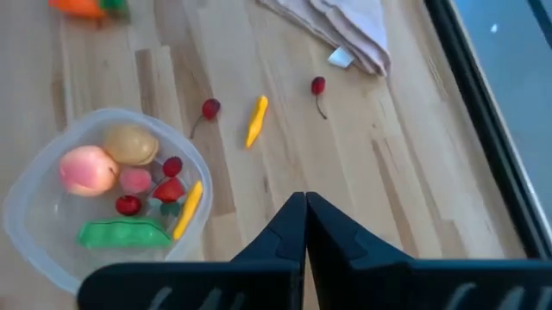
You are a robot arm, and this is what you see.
In a right-to-left scan of the image, is the peach-coloured fruit at x=89, y=169 met after or before the midpoint?

after

To spot the red fruit at x=127, y=203 near the beginning of an edge-to-edge sweep of the photo, should the sweep begin at the left or right edge?

left

With col = 1 - int(2 * x / width), which index would the red fruit at x=127, y=203 get, column 1 or column 0?

column 1

To shove the green pepper at x=119, y=232 toward the middle of the image, which side of it do you press on, left or right?

left

If you covered the half of the photo that does show the peach-coloured fruit at x=89, y=169, which half would stay visible, right or left?

right

